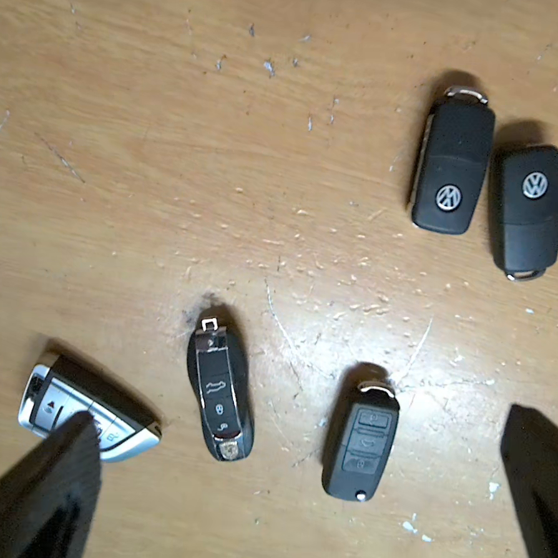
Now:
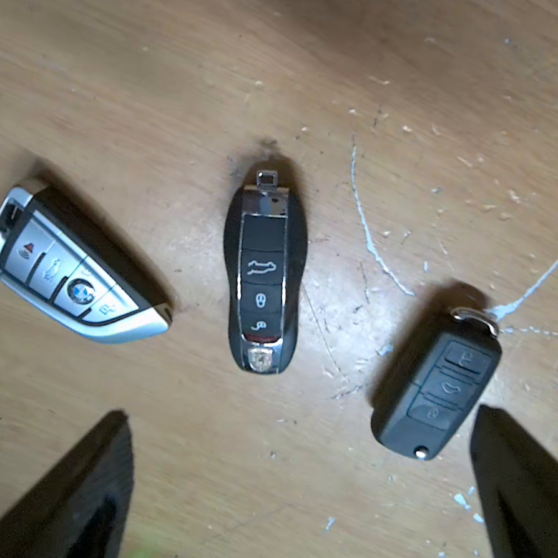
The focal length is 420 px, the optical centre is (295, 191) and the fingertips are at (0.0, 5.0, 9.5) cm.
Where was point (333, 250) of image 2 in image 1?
[268, 359]
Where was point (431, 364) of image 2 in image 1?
[350, 428]
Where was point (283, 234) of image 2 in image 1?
[226, 360]
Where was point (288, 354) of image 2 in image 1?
[250, 441]
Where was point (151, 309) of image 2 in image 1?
[145, 429]
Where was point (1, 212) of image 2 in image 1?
[28, 384]
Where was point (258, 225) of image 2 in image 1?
[208, 357]
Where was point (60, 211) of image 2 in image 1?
[70, 374]
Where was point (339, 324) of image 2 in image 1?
[285, 410]
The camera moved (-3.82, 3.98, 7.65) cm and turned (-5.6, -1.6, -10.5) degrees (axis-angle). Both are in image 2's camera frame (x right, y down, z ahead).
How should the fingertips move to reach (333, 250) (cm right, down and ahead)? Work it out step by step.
In image 1: (268, 359)
Lens distortion: small
Without the rotation = (268, 359) rotated by (5.6, 1.6, 10.5) degrees = (255, 307)
Disparity in x = 255 - 333 = -78 px
Pixels from centre = 255 - 295 = -40 px
Depth = (focal length × move right - pixels from centre × move ahead) / disparity = (420 × (-3.82) - (-40) × 7.65) / (-78) = (-1604.4 - (-306)) / (-78) = -1298.4 / (-78) = 16.6 cm
Right of the camera = (x - centre x) × depth / focal length = (333 - 295) × 16.6 / 420 = 1.5 cm
Down from the camera = (y - centre y) × depth / focal length = (250 - 191) × 16.6 / 420 = 2.3 cm
From the fingertips = (right, down, depth) - fingertips = (1.5, 2.3, 16.6) - (0.0, 5.0, 9.5) = (1.5, -2.7, 7.1) cm
Between the fingers? no
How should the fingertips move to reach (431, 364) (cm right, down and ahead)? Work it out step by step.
In image 1: (350, 428)
Lens distortion: small
Without the rotation = (350, 428) rotated by (5.6, 1.6, 10.5) degrees = (320, 384)
Disparity in x = 320 - 431 = -111 px
Pixels from centre = 320 - 295 = 25 px
Depth = (focal length × move right - pixels from centre × move ahead) / disparity = (420 × (-3.82) - 25 × 7.65) / (-111) = (-1604.4 - 191.25) / (-111) = -1795.65 / (-111) = 16.2 cm
Right of the camera ≈ 5.2 cm
Down from the camera ≈ 6.2 cm
From the fingertips = (right, down, depth) - fingertips = (5.2, 6.2, 16.2) - (0.0, 5.0, 9.5) = (5.2, 1.2, 6.7) cm
Between the fingers? no
